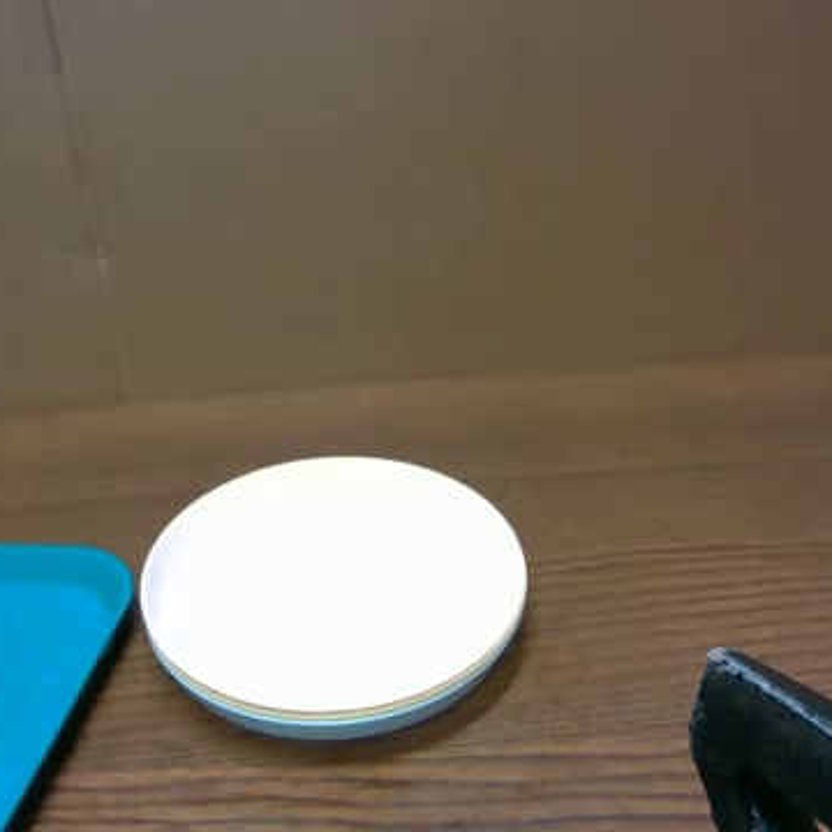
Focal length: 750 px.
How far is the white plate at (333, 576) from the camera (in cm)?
35.6
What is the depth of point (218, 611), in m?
0.368
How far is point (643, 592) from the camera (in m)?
0.371
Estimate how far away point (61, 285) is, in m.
0.608
